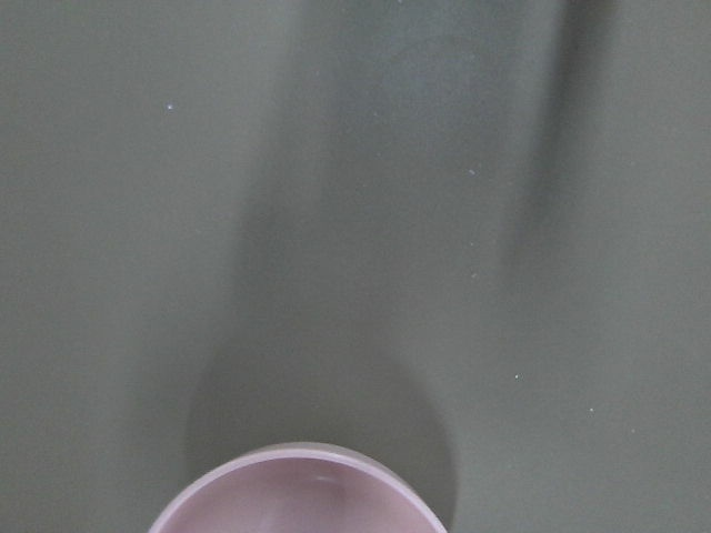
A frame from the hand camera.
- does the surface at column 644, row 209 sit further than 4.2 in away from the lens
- yes
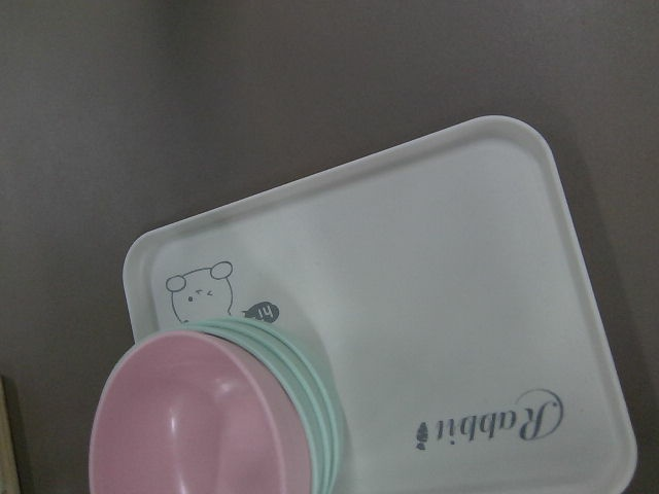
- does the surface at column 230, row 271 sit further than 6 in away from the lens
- yes
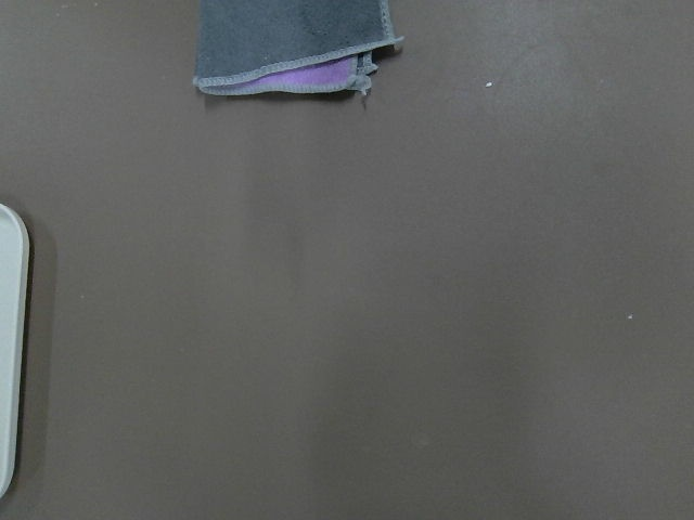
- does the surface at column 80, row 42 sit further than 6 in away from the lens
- yes
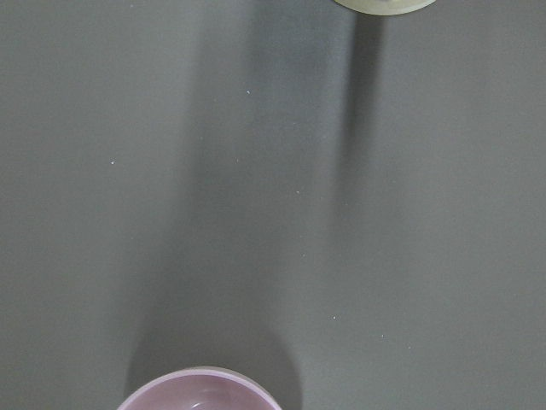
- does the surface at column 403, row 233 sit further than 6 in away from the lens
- yes
